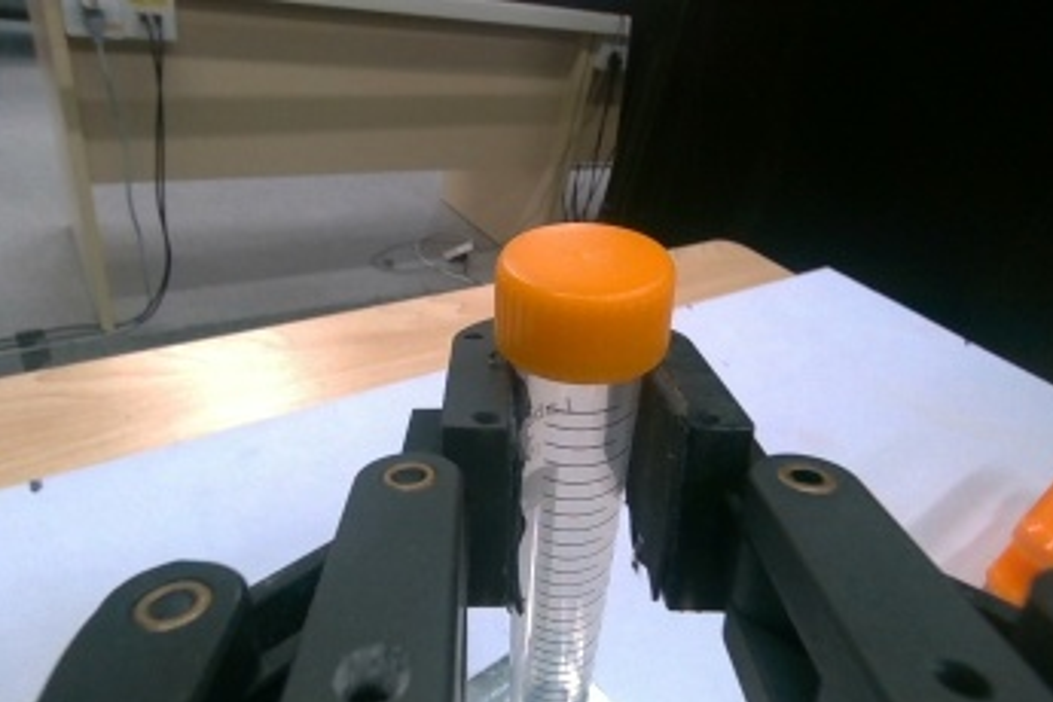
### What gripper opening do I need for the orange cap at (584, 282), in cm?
2.3 centimetres

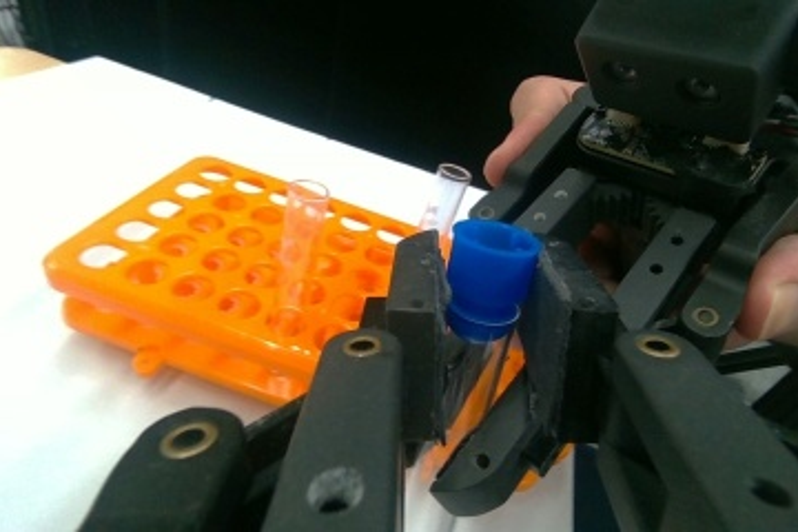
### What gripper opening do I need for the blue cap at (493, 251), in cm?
1.6 centimetres

